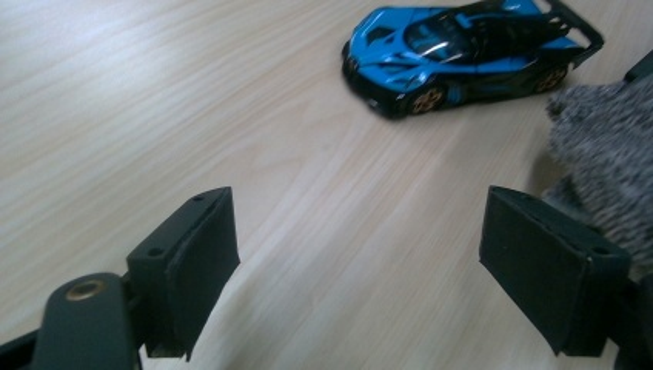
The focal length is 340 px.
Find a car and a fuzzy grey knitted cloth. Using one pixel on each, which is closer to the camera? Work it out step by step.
Car: pixel (433, 57), depth ≈ 17.7 cm
Fuzzy grey knitted cloth: pixel (601, 142), depth ≈ 12.2 cm
Depths: 12.2 < 17.7
Closer: fuzzy grey knitted cloth
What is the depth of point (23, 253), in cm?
12.3
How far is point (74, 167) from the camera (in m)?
0.143
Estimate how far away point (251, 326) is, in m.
0.120
